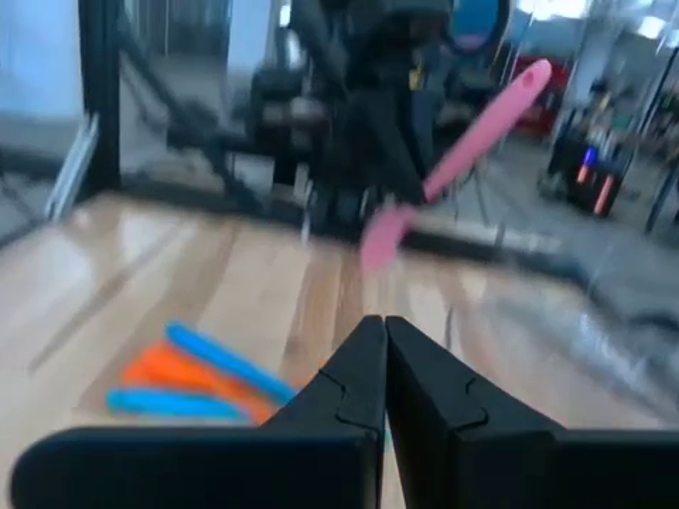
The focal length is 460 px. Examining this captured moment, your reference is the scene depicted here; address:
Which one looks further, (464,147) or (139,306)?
(139,306)

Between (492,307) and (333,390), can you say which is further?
(492,307)

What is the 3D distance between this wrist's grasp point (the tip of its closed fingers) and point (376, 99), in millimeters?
221

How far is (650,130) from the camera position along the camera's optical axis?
4.071 metres

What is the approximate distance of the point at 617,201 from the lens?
4330mm

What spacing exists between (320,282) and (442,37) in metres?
0.327

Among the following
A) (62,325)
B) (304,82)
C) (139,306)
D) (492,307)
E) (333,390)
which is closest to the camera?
(333,390)

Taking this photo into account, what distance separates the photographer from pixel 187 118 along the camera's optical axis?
2.192 ft

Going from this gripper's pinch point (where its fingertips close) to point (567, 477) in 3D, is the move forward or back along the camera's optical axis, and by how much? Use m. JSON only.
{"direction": "back", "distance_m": 0.074}

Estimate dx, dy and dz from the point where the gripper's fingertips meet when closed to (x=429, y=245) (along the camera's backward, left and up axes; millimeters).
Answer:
(-610, -129, 34)

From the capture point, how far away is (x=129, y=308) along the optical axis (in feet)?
1.448

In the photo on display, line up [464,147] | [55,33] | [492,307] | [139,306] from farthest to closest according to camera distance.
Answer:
[55,33] → [492,307] → [139,306] → [464,147]

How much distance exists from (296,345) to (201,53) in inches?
167.82

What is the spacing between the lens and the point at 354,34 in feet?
1.024

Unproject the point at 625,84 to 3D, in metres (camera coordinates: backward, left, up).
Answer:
(-4.068, -2.554, 1.521)

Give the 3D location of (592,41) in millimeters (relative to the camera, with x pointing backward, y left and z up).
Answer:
(-4075, -2252, 1900)

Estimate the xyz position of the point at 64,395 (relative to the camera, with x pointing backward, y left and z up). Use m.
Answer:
(-0.331, 0.199, -0.102)

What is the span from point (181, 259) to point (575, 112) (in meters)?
4.668

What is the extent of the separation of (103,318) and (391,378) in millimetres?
406

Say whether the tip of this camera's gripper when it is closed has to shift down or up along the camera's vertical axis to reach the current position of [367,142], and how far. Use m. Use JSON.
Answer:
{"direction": "up", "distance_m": 0.094}

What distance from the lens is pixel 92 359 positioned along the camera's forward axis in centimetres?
36.9

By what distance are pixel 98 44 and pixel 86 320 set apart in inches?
15.76

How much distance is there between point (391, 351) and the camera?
8.3 cm

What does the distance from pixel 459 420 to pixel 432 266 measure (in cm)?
62.1

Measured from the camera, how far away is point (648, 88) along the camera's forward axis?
398.9 centimetres

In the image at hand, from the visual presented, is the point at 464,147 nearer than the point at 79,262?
Yes

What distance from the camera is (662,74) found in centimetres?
390.8
